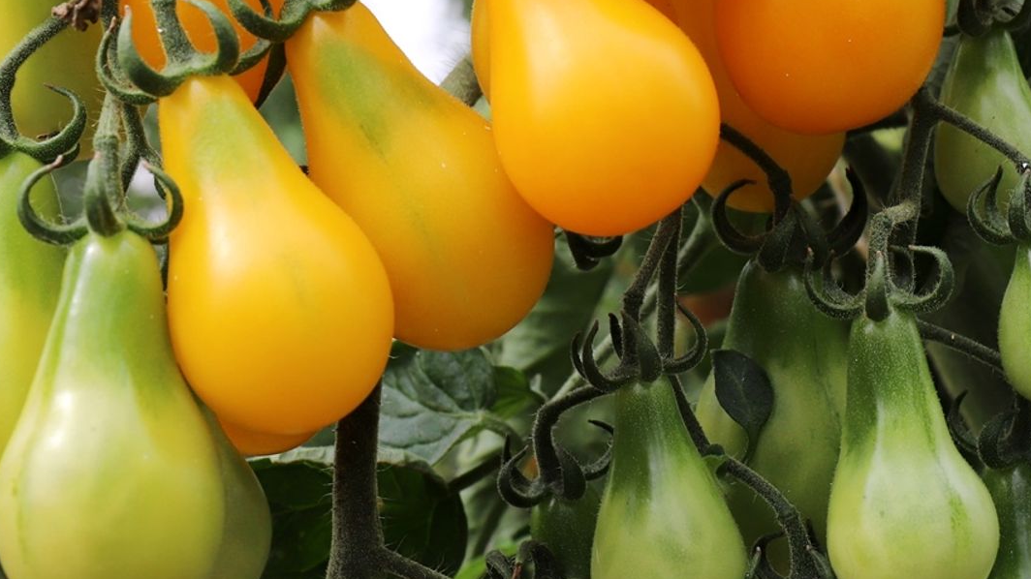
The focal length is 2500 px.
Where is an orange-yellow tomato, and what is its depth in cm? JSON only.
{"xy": [265, 273], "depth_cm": 30.3}
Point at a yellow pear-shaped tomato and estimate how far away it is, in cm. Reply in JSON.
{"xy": [109, 458], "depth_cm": 29.9}
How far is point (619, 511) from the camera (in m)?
0.346
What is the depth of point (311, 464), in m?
0.400
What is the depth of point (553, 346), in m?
0.528
